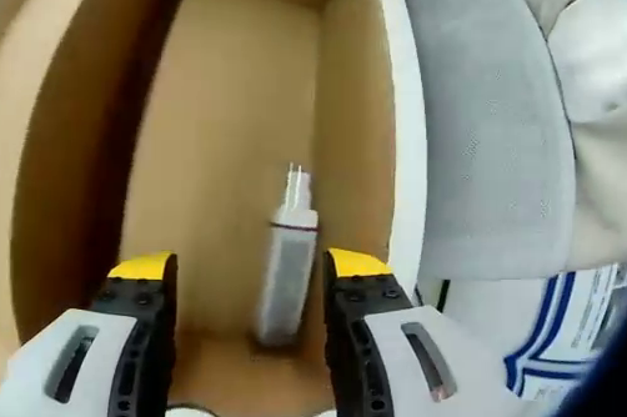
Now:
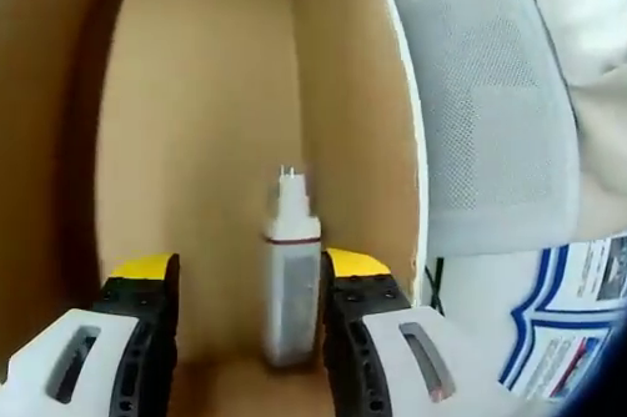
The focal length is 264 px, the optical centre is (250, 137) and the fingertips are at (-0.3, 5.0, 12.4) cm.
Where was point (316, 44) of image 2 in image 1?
[334, 68]
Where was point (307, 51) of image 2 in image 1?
[326, 74]
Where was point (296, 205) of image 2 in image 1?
[300, 198]
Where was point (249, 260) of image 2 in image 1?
[253, 244]
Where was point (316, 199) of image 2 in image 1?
[317, 196]
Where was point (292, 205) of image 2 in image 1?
[296, 197]
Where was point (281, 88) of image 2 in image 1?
[300, 103]
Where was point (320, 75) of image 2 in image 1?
[333, 94]
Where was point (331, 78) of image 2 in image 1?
[341, 96]
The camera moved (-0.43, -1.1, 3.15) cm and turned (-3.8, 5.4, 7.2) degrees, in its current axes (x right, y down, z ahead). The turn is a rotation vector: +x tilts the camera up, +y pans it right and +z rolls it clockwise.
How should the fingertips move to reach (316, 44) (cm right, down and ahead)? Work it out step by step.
Match in image 1: (334, 68)
Lens distortion: small
Corrected for the turn = (334, 68) rotated by (3.8, -5.4, -7.2) degrees = (299, 42)
Disparity in x = 299 - 316 = -17 px
Pixels from centre = 299 - 250 = 49 px
Depth = (focal length × move right - pixels from centre × move ahead) / disparity = (264 × (-0.43) - 49 × 3.15) / (-17) = (-113.52 - 154.35) / (-17) = -267.87 / (-17) = 15.8 cm
Right of the camera ≈ 4.2 cm
Down from the camera ≈ -5.9 cm
From the fingertips = (right, down, depth) - fingertips = (4.2, -5.9, 15.8) - (-0.3, 5.0, 12.4) = (4.5, -10.9, 3.4) cm
Would closing now pinch that exact spot? no
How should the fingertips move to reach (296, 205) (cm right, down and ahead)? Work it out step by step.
Match in image 1: (300, 198)
Lens distortion: small
Corrected for the turn = (300, 198) rotated by (3.8, -5.4, -7.2) degrees = (280, 174)
Disparity in y = 174 - 205 = -31 px
Pixels from centre = 174 - 137 = 37 px
Depth = (focal length × move down - pixels from centre × move ahead) / disparity = (264 × (-1.1) - 37 × 3.15) / (-31) = (-290.4 - 116.55) / (-31) = -406.95 / (-31) = 13.1 cm
Right of the camera ≈ 2.4 cm
Down from the camera ≈ 3.5 cm
From the fingertips = (right, down, depth) - fingertips = (2.4, 3.5, 13.1) - (-0.3, 5.0, 12.4) = (2.7, -1.5, 0.7) cm
Would closing now pinch that exact spot? maybe
